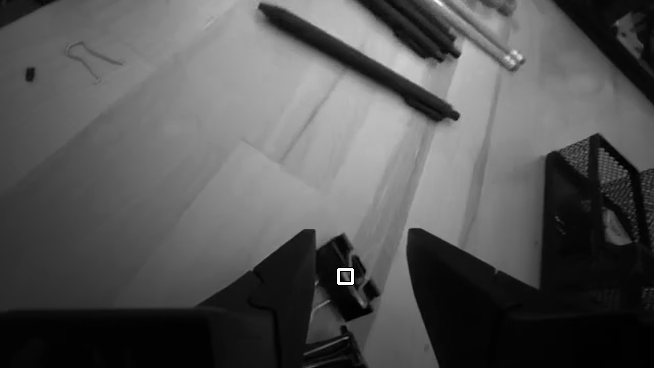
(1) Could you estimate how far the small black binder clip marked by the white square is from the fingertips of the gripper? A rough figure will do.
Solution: 0.04 metres
